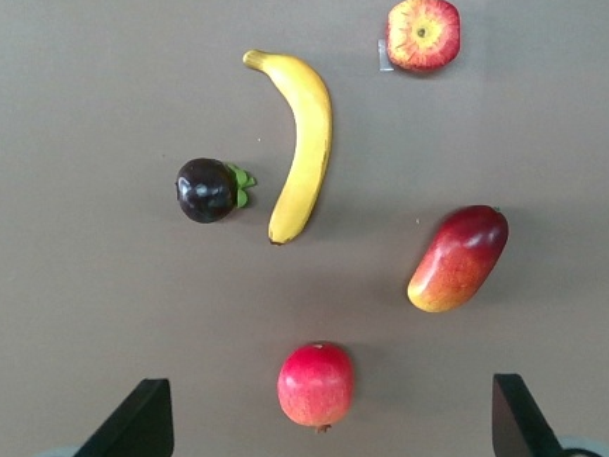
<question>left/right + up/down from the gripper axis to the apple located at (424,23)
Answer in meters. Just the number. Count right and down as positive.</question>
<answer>(+0.056, -0.173)</answer>
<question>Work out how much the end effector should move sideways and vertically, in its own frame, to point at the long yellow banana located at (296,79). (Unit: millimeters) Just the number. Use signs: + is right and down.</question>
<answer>(-60, -129)</answer>
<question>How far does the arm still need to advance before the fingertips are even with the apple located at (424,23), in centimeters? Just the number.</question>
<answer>32.3</answer>
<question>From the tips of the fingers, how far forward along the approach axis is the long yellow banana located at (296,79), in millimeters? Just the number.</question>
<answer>360</answer>
